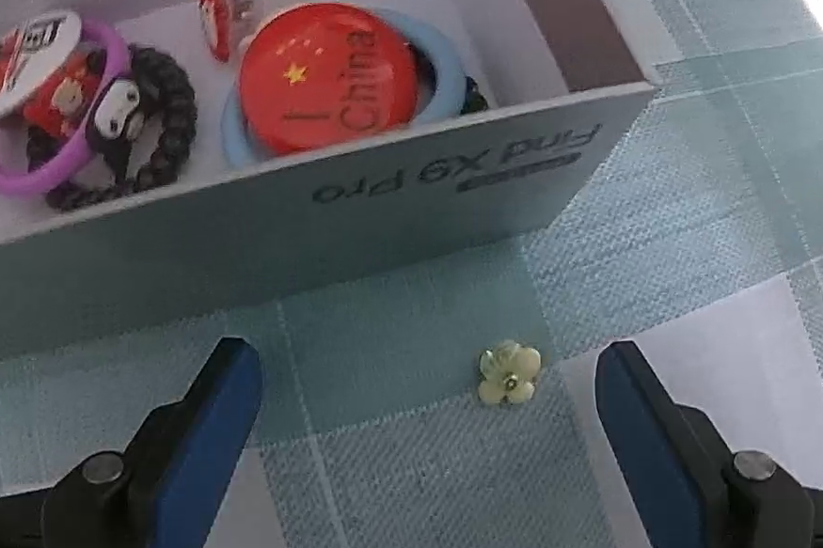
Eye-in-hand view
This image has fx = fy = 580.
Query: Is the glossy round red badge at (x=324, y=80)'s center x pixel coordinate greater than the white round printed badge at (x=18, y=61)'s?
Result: yes
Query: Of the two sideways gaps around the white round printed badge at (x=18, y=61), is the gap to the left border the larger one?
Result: no
